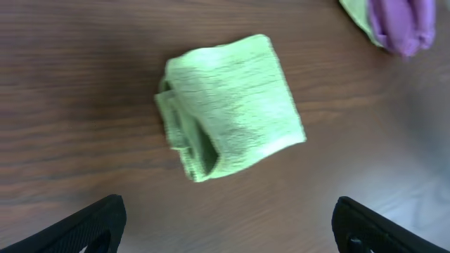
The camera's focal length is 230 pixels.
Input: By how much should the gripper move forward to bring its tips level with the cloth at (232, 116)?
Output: 13.6 cm
